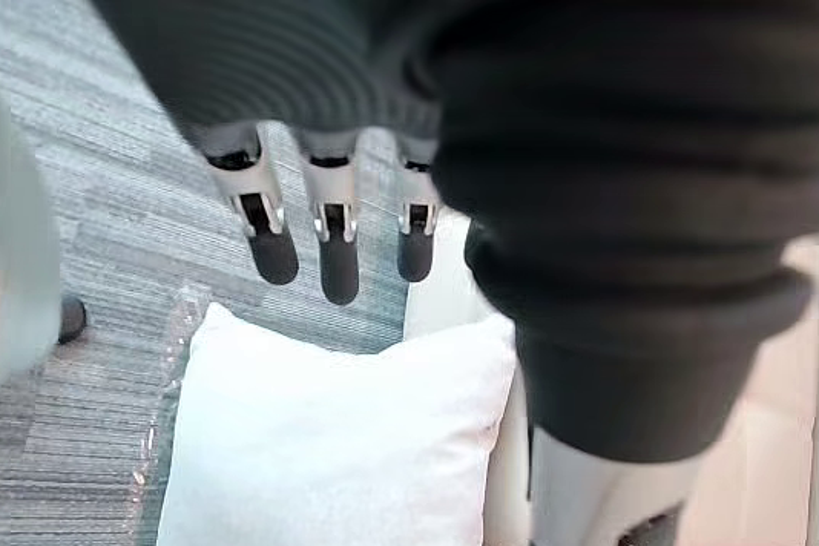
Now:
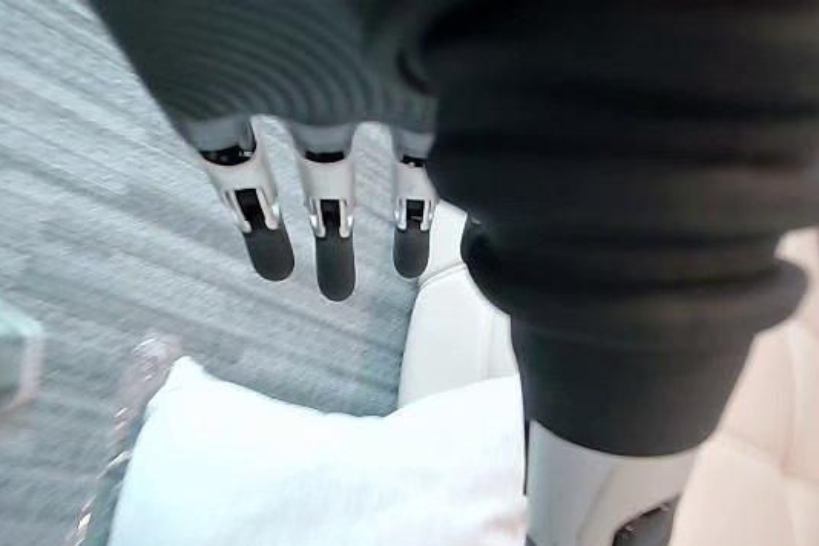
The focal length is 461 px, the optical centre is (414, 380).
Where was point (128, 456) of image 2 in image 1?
[179, 383]
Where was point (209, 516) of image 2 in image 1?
[244, 427]
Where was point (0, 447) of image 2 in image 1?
[81, 378]
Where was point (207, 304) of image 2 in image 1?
[228, 254]
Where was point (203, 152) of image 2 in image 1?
on the gripper
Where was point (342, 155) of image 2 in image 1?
on the gripper
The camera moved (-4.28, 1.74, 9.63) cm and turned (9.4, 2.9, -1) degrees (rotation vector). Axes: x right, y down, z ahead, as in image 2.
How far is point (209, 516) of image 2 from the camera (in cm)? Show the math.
In image 1: (244, 427)
Lens distortion: small
Corrected for the turn = (244, 427) rotated by (-9.4, -2.9, 1) degrees = (210, 504)
Disparity in y = 504 - 516 = -12 px
Pixels from centre = 504 - 380 = 124 px
Depth = (focal length * move down - pixels from centre * move ahead) / disparity = (461 * 1.74 - 124 * 9.63) / (-12) = (802.14 - 1194.12) / (-12) = -391.98 / (-12) = 32.7 cm
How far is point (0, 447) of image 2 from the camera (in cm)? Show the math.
In image 1: (81, 378)
Lens distortion: small
Corrected for the turn = (81, 378) rotated by (-9.4, -2.9, 1) degrees = (39, 449)
Disparity in x = 39 - 0 = 39 px
Pixels from centre = 39 - 414 = -375 px
Depth = (focal length * move right - pixels from centre * move ahead) / disparity = (461 * (-4.28) - (-375) * 9.63) / 39 = (-1973.08 - (-3611.25)) / 39 = 1638.17 / 39 = 42.0 cm
